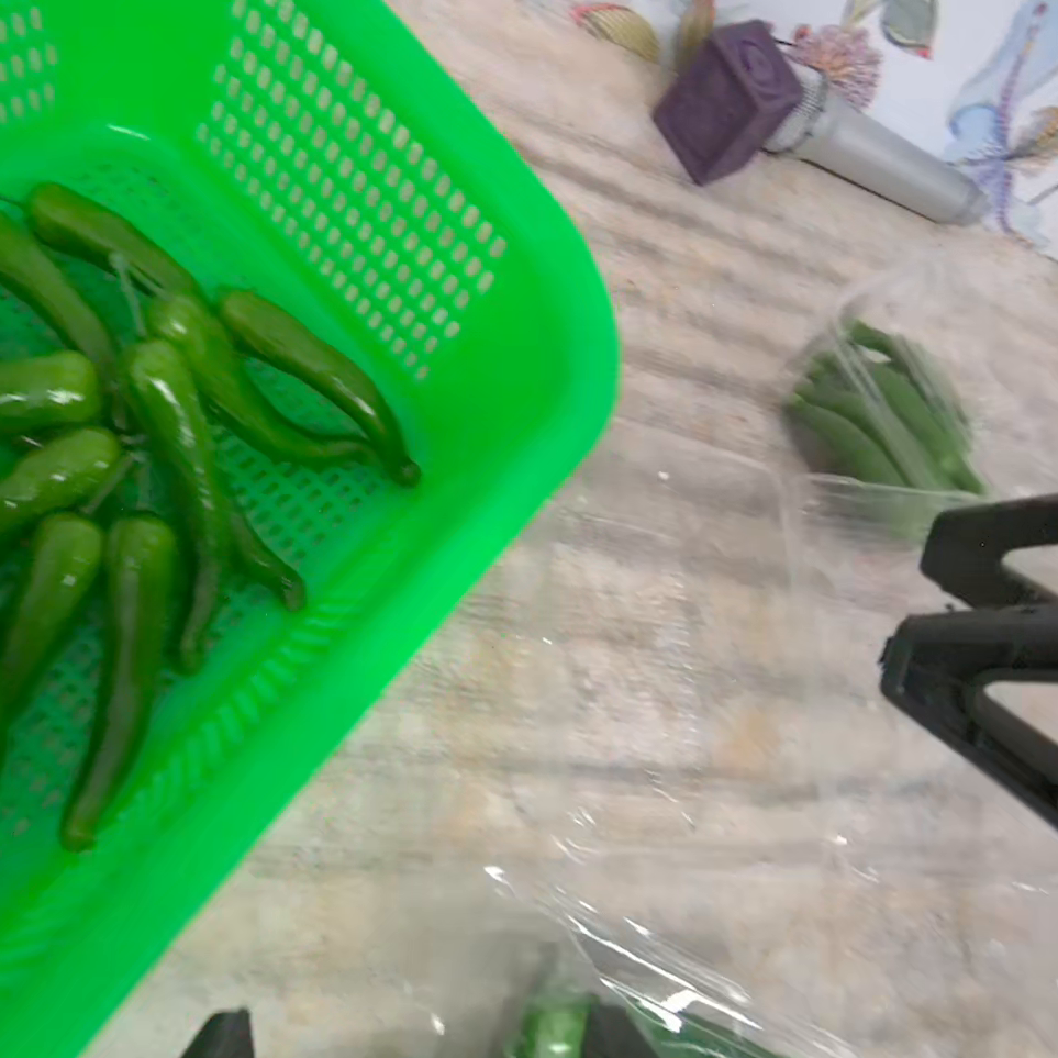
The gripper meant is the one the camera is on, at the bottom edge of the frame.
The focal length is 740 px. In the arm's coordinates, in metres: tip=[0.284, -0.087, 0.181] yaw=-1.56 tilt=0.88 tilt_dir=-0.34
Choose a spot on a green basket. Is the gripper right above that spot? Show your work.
Green basket: pixel (567, 369)
Where the gripper would land: (224, 971)
Offset right in the image ≈ 0.087 m
Offset up in the image ≈ 0.182 m
Image right, in the arm's axes = (cos(yaw), sin(yaw)) = (cos(-1.56), sin(-1.56)) = (0.011, -1.000)
Image up, in the arm's axes = (-sin(yaw), cos(yaw)) = (1.000, 0.011)
Move = offset right * image right + offset up * image up = 0.087 * (0.011, -1.000) + 0.182 * (1.000, 0.011) = (0.183, -0.085) m
Goal = tip + move = (0.284, -0.087) + (0.183, -0.085) = (0.467, -0.172) m
Length of the move = sqrt(0.183^2 + (-0.085)^2) = 0.202 m
Lined up (within 0.02 m)? 0.202 >= 0.02, so no
